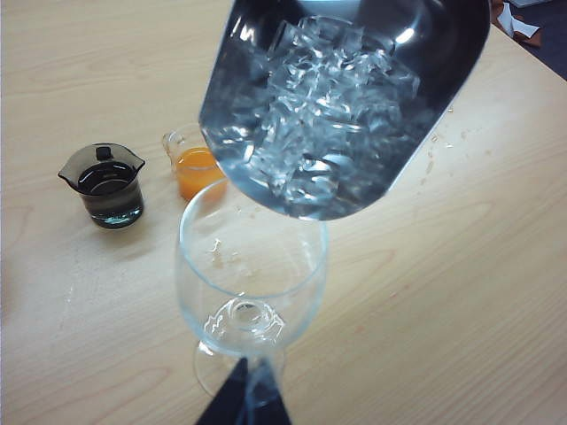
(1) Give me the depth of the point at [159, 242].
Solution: The camera is 38 cm from the point at [159, 242].
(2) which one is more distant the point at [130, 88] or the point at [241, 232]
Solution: My answer is the point at [130, 88].
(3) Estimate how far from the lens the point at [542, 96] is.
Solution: Close to 61 cm.
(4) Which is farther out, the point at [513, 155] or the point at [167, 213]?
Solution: The point at [513, 155] is further away.
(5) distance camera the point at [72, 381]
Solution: 31 cm, roughly.
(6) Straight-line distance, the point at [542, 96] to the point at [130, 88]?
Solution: They're about 59 cm apart.
